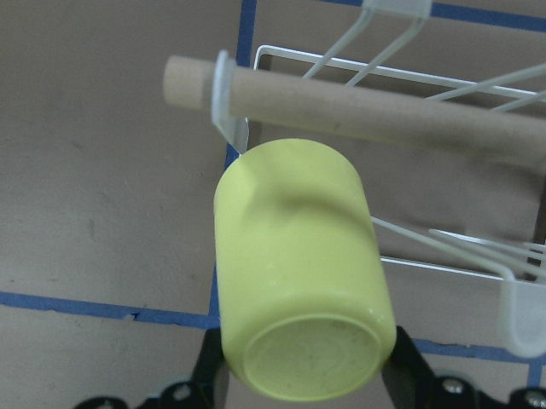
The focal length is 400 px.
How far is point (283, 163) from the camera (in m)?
0.160
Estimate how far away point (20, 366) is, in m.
0.282
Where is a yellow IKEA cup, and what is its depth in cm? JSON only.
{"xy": [308, 319], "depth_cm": 12.0}
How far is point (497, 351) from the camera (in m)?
0.288
